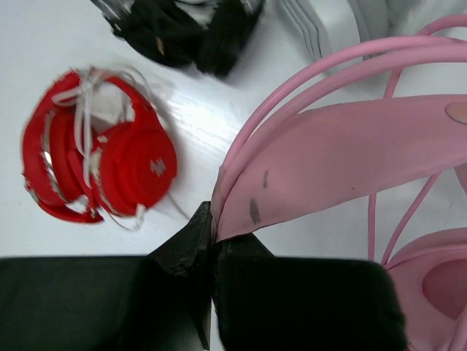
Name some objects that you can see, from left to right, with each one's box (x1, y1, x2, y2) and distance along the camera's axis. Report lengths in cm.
- red headphones: [22, 71, 177, 223]; 24.4 cm
- black headphones: [107, 0, 265, 78]; 22.1 cm

